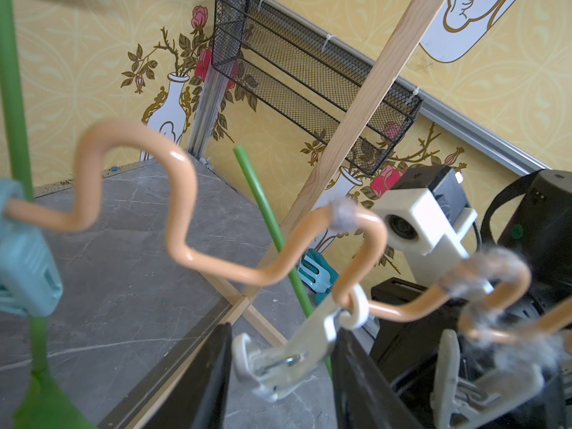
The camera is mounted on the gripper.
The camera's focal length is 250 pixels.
> I need to know whether the white plastic clip at pixel (285,353) is less than 0.7 inches from the hand's fingertips. (yes/no)
Yes
